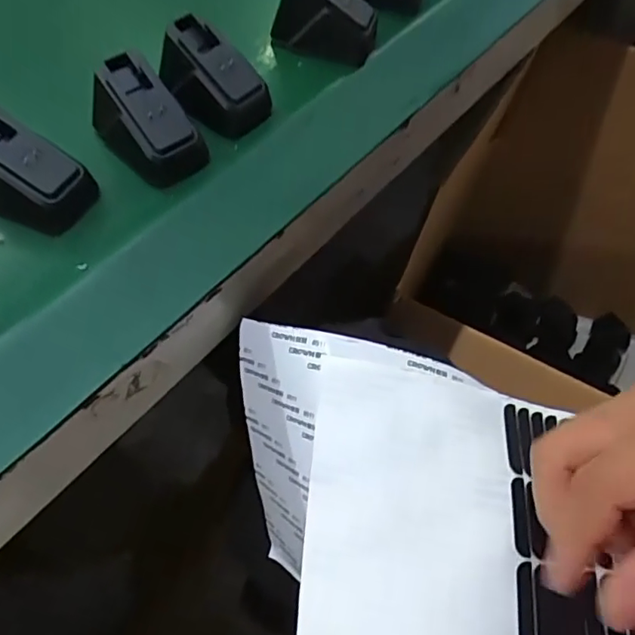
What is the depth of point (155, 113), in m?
0.299
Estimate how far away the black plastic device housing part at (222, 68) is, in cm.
33.7
